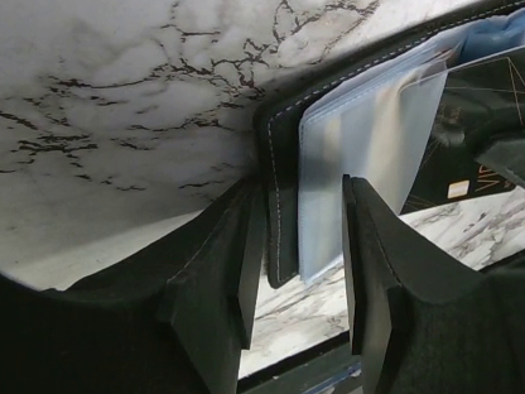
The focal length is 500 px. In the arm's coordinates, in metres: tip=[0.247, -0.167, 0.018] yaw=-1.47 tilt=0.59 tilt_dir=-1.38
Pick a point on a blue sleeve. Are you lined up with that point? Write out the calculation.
Blue sleeve: pixel (351, 158)
Spot straight below the gripper: (301, 187)
Error right in the image ≈ 0.017 m
Error up in the image ≈ 0.003 m
Image right, in the arm's axes = (cos(yaw), sin(yaw)) = (cos(-1.47), sin(-1.47)) = (0.101, -0.995)
Image up, in the arm's axes = (-sin(yaw), cos(yaw)) = (0.995, 0.101)
Move = error right × image right + error up × image up = 0.017 × (0.101, -0.995) + 0.003 × (0.995, 0.101) = (0.005, -0.017) m
Goal = tip + move = (0.247, -0.167) + (0.005, -0.017) = (0.252, -0.184) m
Length of the move = √(0.005² + (-0.017)²) = 0.018 m
Lined up (within 0.02 m)? 0.018 < 0.02, so yes
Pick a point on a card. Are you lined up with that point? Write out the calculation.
Card: pixel (490, 100)
Spot straight below the gripper: (301, 187)
Error right in the image ≈ 0.071 m
Error up in the image ≈ 0.005 m
Image right, in the arm's axes = (cos(yaw), sin(yaw)) = (cos(-1.47), sin(-1.47)) = (0.101, -0.995)
Image up, in the arm's axes = (-sin(yaw), cos(yaw)) = (0.995, 0.101)
Move = error right × image right + error up × image up = 0.071 × (0.101, -0.995) + 0.005 × (0.995, 0.101) = (0.012, -0.070) m
Goal = tip + move = (0.247, -0.167) + (0.012, -0.070) = (0.259, -0.237) m
Length of the move = √(0.012² + (-0.070)²) = 0.071 m
Lined up (within 0.02 m)? 0.071 ≥ 0.02, so no
